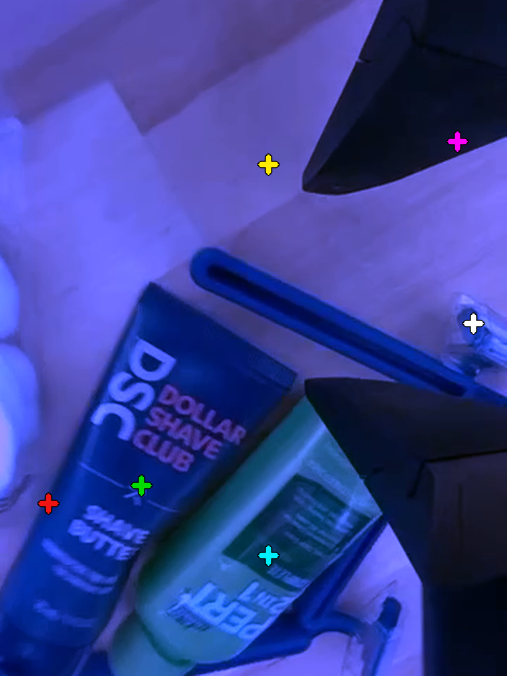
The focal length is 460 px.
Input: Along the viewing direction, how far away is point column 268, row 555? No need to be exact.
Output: About 12 centimetres from the camera.
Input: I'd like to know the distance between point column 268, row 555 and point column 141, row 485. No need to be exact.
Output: It's about 4 centimetres.
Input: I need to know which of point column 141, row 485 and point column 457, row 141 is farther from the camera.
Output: Point column 141, row 485 is the farther one.
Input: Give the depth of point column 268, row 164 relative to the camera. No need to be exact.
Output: I'd estimate 11 centimetres.
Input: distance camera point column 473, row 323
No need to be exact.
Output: Its depth is about 13 centimetres.
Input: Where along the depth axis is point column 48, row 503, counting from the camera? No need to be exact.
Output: It's roughly 11 centimetres from the lens.
